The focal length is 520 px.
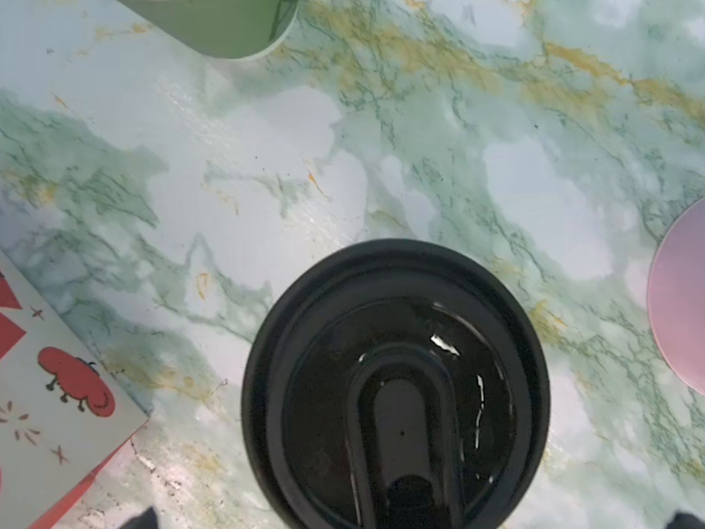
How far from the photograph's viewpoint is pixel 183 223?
0.855 ft

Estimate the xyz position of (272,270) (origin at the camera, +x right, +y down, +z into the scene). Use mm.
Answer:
(-38, 2, 261)

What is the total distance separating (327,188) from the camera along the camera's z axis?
25.9cm

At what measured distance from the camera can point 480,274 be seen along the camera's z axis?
14.4 centimetres

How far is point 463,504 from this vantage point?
137 millimetres

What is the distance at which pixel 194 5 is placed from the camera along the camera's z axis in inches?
6.87

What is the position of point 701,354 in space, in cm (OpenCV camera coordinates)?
(15.8, 3.8, 22.2)

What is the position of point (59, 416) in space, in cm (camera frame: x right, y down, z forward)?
(-11.2, 5.4, 21.1)

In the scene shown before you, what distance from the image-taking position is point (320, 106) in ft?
0.84

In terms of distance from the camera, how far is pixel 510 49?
254mm

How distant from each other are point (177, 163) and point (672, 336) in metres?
0.26

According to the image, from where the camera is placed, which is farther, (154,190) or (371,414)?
(154,190)

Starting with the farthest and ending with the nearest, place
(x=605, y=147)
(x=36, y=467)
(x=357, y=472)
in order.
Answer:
(x=605, y=147) → (x=36, y=467) → (x=357, y=472)

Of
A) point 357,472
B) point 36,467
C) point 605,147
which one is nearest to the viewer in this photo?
point 357,472

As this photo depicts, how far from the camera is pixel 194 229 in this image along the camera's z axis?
26.1cm

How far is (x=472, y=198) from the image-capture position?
0.26 metres

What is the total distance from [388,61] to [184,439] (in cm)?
20.2

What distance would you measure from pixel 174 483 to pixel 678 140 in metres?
0.30

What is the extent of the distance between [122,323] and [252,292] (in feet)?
0.21

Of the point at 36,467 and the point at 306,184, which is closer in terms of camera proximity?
the point at 36,467

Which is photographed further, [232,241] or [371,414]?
[232,241]

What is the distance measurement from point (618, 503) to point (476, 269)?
0.639ft

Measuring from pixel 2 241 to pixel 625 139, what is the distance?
311 mm
